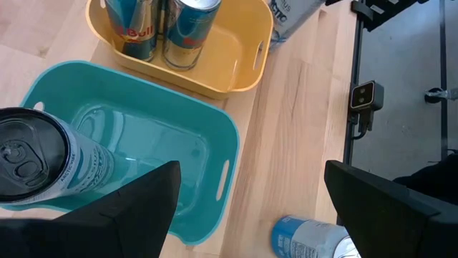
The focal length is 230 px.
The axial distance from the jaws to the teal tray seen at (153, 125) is 20 cm.
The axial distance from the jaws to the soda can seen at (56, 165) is 2 cm.
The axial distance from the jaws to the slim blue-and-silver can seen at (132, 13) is 14 cm.
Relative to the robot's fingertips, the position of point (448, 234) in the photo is lower.
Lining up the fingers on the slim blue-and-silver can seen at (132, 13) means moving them 10 cm to the left and 9 cm up.
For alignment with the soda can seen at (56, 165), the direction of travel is left.
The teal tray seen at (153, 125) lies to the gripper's left.
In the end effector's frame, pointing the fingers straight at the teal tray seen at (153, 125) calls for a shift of 11 cm to the left and 4 cm down.
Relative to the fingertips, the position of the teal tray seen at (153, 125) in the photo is higher.
